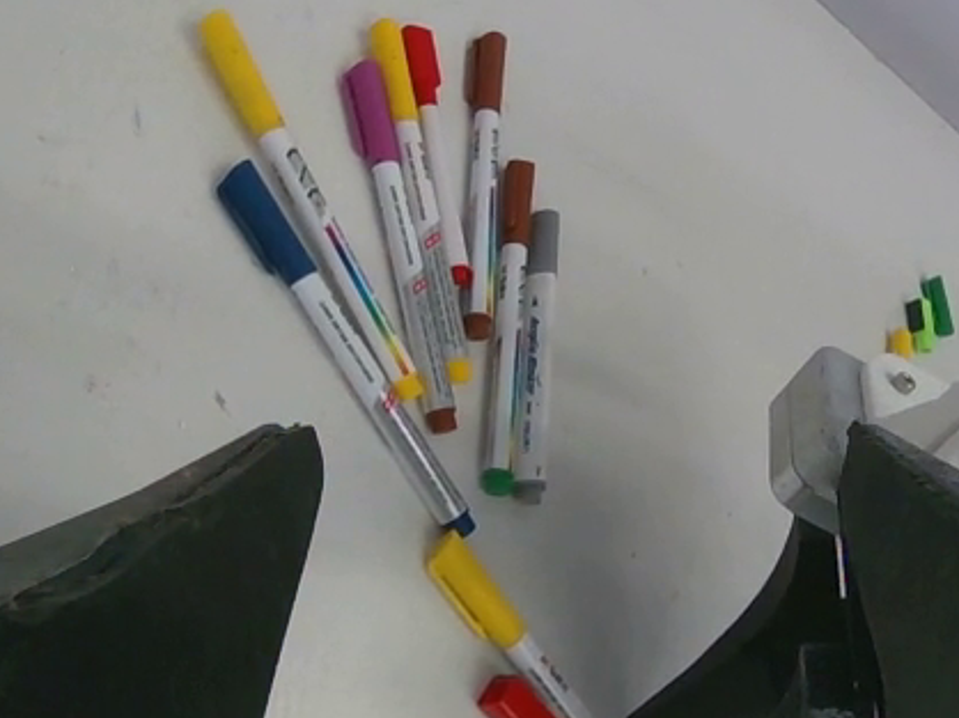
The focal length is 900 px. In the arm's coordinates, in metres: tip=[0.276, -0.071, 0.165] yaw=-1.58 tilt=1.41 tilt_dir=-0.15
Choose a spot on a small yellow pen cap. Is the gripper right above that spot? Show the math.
Small yellow pen cap: at (386, 44)
Where the gripper would land: (221, 582)
Offset right in the image ≈ 0.016 m
Offset up in the image ≈ 0.201 m
Image right, in the arm's axes = (cos(yaw), sin(yaw)) = (cos(-1.58), sin(-1.58)) = (-0.009, -1.000)
Image up, in the arm's axes = (-sin(yaw), cos(yaw)) = (1.000, -0.009)
Move = offset right × image right + offset up × image up = 0.016 × (-0.009, -1.000) + 0.201 × (1.000, -0.009) = (0.201, -0.018) m
Goal = tip + move = (0.276, -0.071) + (0.201, -0.018) = (0.477, -0.089) m
Distance to move = √(0.201² + (-0.018)²) = 0.202 m
Lined up (within 0.02 m)? 0.202 ≥ 0.02, so no
